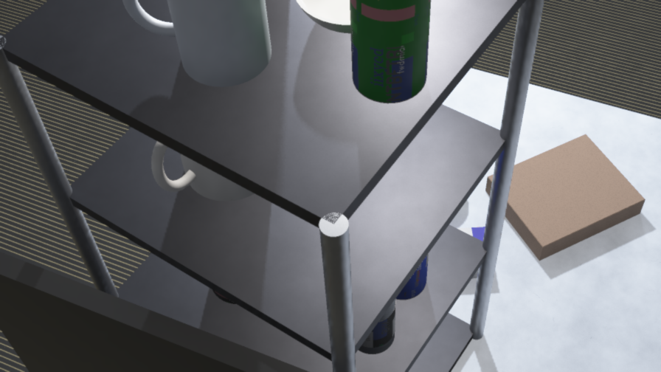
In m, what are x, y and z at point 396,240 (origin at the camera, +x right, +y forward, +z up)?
(0.058, 0.792, -0.048)

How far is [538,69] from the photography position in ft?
7.61

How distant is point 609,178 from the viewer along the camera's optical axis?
1.27 metres

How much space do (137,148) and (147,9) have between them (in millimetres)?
196

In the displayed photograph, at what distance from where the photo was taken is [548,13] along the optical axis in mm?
2446

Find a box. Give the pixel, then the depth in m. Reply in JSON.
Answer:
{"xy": [567, 196], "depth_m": 1.253}

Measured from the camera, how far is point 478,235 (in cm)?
122.9

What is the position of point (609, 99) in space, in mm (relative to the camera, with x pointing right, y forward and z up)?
(692, 2245, 215)

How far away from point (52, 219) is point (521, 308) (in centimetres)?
127.5

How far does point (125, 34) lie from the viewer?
69.3 cm

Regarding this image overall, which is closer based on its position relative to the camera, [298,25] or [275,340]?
[298,25]

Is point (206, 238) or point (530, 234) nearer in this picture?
point (206, 238)

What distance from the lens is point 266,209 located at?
2.686ft

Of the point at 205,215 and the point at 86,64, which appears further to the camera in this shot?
the point at 205,215

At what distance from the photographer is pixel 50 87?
7.737 feet

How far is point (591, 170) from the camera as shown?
1.28m

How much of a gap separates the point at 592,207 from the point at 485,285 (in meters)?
0.27

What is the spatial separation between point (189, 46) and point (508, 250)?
0.73 meters
